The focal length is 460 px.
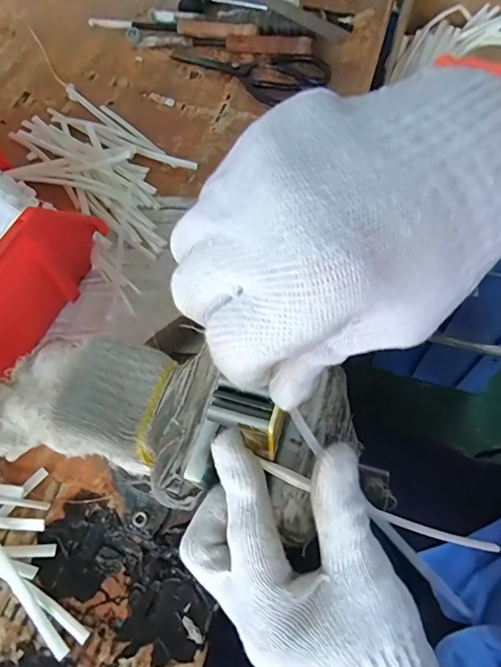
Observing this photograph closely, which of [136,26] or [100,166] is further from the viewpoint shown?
[136,26]

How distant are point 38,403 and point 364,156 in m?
0.26

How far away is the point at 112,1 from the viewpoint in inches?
31.54

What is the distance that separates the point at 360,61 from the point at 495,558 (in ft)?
2.19

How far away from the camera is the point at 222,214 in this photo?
0.16 m

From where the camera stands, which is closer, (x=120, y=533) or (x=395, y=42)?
(x=120, y=533)

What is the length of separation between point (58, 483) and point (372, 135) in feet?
1.20

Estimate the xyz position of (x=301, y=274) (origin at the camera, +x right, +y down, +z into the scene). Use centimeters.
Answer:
(1.6, -1.9, 14.6)

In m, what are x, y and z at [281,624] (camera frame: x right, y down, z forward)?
(0.015, 0.136, 0.217)

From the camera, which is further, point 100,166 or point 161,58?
point 161,58

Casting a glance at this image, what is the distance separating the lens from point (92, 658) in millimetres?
325

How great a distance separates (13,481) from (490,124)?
15.96 inches

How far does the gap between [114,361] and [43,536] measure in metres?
0.17

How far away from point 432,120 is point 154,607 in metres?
0.35

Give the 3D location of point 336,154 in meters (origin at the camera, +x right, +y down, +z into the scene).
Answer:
(0.026, -0.055, 0.142)

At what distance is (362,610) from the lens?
0.22 metres

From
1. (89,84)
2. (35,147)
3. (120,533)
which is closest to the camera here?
(120,533)

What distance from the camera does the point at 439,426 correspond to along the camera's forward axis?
1196 mm

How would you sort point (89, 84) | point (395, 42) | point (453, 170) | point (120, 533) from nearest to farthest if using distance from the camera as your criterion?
point (453, 170) → point (120, 533) → point (89, 84) → point (395, 42)

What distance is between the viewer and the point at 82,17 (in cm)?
76.4

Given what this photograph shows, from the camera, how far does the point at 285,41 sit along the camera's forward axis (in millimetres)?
679

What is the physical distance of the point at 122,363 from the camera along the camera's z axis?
310 mm

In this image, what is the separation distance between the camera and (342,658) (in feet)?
0.71
